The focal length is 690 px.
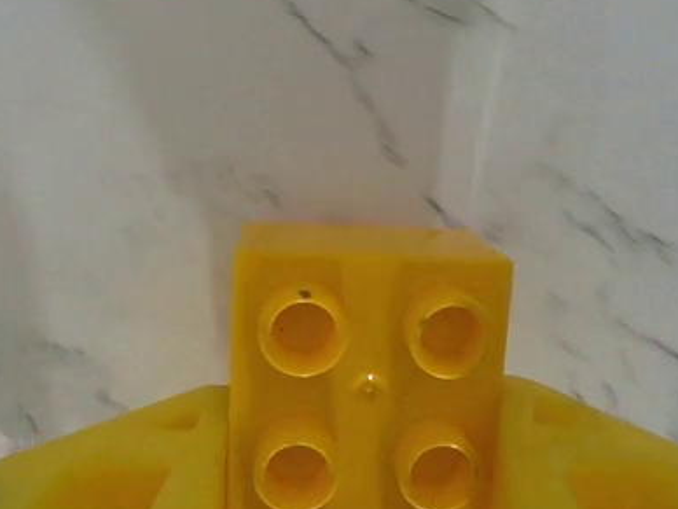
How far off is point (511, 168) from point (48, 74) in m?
0.068

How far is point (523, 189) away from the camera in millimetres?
103

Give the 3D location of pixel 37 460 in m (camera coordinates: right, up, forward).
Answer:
(-0.031, -0.021, 0.072)

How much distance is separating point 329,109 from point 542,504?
5.9cm

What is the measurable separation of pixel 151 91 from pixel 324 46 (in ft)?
0.083

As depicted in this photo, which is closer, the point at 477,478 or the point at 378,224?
the point at 477,478

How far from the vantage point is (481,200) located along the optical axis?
103mm

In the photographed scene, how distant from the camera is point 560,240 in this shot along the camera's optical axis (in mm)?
106

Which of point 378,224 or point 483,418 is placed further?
point 378,224

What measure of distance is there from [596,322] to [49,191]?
85 millimetres

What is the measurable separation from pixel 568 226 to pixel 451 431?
1.66 inches

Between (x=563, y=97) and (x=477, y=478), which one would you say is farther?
(x=563, y=97)

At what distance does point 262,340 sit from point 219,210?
0.101 ft

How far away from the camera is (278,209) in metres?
0.100

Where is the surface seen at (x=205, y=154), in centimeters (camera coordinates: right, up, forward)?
(-1.9, 1.4, 9.8)

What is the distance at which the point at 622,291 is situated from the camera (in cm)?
10.9

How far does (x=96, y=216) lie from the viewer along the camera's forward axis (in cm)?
9.8

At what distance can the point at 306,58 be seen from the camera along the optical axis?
96 mm

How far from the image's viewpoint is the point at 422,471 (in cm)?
8.0

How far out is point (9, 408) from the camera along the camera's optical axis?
103 millimetres

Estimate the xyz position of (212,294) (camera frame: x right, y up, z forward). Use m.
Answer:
(-0.019, -0.006, 0.102)
